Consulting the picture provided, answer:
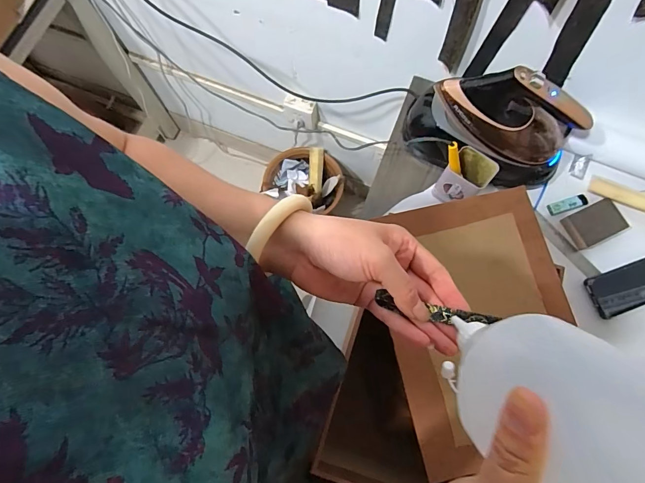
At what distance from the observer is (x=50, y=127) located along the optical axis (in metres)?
0.191

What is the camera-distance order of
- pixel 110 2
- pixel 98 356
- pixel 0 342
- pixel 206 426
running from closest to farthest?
pixel 0 342
pixel 98 356
pixel 206 426
pixel 110 2

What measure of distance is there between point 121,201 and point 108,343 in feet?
0.244

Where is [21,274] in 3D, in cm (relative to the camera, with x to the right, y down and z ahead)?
(-12.5, 1.4, 15.9)

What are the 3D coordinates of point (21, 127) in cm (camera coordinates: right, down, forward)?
(-13.7, -5.1, 17.6)

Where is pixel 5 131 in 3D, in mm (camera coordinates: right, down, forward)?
(-137, -47, 168)

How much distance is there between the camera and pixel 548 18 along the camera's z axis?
592 millimetres

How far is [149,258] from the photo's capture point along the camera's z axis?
201mm

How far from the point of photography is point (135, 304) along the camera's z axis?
0.184 m

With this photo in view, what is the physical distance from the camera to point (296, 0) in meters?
0.787

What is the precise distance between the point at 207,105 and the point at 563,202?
1.129m

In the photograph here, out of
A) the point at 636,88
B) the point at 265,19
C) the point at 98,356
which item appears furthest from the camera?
the point at 265,19

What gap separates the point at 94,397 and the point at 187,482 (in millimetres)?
67

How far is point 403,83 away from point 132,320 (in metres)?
0.799

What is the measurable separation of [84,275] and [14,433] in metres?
0.065

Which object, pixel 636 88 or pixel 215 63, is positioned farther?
pixel 215 63

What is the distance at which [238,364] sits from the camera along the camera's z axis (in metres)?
0.231

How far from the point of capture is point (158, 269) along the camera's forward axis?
20.3 cm

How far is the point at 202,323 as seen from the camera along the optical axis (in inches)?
8.41

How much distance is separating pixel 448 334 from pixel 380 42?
2.252 feet

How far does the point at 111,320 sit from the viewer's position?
0.177 m

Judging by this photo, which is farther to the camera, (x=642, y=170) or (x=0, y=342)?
(x=642, y=170)

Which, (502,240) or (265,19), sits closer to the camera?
(502,240)
